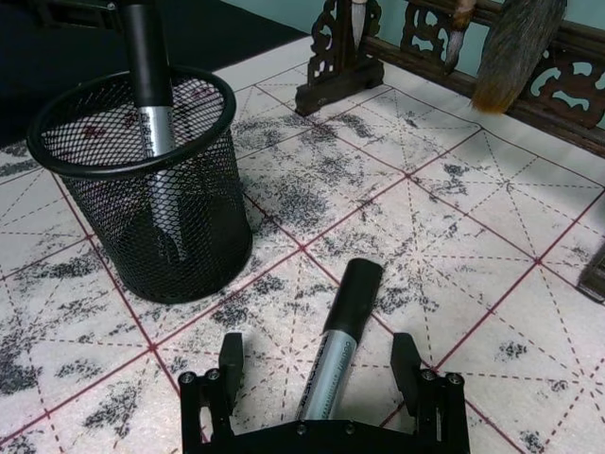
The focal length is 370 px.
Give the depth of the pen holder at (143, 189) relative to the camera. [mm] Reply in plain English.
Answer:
152 millimeters from the camera.
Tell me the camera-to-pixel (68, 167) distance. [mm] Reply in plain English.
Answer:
Close to 140 millimeters.
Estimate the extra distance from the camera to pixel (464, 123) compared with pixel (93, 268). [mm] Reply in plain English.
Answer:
Depth difference is 98 millimeters.
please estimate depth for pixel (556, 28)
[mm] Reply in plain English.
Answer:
Estimated at 189 millimeters.
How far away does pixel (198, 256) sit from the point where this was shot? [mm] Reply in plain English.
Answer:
Maybe 191 millimeters.
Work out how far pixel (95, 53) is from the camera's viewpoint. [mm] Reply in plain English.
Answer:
437 millimeters from the camera.
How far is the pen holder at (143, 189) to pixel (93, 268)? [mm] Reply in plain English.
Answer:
~106 millimeters
